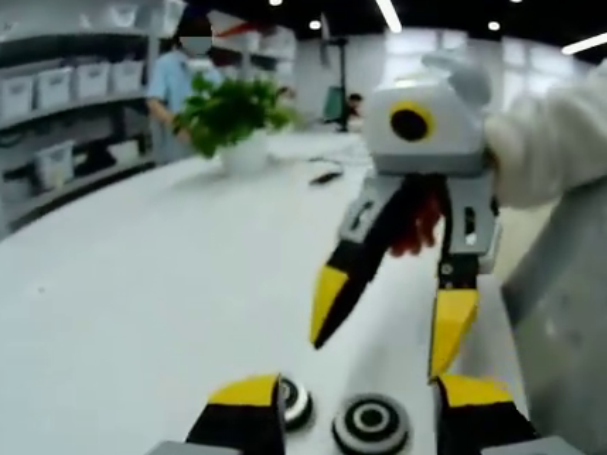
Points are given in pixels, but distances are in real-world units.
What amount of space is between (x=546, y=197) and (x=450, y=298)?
18.4cm

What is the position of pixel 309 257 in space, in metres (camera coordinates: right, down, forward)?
(0.007, 0.037, 0.366)

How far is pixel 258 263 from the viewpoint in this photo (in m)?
0.362

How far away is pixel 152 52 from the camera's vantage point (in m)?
1.963

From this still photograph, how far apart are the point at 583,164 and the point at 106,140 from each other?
2.927 meters

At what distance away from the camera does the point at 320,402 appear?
0.175 meters

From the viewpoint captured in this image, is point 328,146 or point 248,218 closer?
point 248,218

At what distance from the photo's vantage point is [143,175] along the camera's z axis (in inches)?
42.02

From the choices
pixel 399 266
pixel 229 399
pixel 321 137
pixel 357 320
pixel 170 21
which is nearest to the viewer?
pixel 229 399

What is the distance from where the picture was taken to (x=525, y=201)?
0.221m

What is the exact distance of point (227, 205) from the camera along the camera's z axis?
1.933 ft

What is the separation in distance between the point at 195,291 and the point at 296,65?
4889 mm

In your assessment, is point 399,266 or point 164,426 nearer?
point 164,426

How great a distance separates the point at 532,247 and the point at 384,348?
18.7 cm

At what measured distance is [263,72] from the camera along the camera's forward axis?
3683mm

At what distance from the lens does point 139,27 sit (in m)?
1.905

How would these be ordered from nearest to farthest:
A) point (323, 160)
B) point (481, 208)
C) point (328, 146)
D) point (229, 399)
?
1. point (229, 399)
2. point (481, 208)
3. point (323, 160)
4. point (328, 146)

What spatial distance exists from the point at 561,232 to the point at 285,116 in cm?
74.0

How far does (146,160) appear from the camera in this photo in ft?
7.216

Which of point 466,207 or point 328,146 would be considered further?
point 328,146

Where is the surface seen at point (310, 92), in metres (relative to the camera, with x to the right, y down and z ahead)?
(0.053, -2.144, 4.457)

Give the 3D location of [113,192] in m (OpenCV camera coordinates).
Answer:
(-0.643, -0.118, 0.863)

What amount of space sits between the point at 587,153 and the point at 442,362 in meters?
0.225
